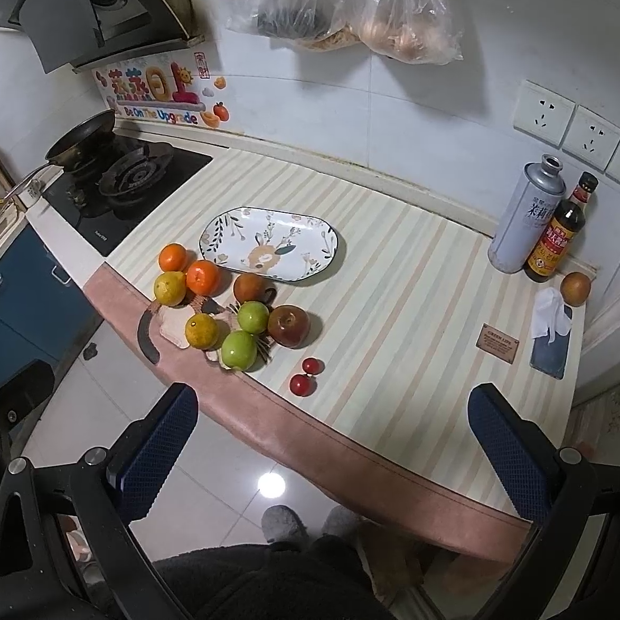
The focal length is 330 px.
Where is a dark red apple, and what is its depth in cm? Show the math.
Pixel: (289, 323)
Edges: (269, 315), (306, 334)
Size in the image = √((306 - 269)² + (334 - 315)²) = 42 px
True size ≈ 6.4 cm
Depth = focal length × true size / size in the image = 330 × 6.4 / 42 = 50.3 cm
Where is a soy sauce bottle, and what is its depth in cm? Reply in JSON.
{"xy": [567, 220], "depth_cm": 43.7}
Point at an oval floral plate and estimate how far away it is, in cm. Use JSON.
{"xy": [283, 246], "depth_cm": 62.5}
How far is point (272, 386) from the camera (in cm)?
48.4
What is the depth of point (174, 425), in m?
0.09
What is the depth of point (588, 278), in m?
0.49
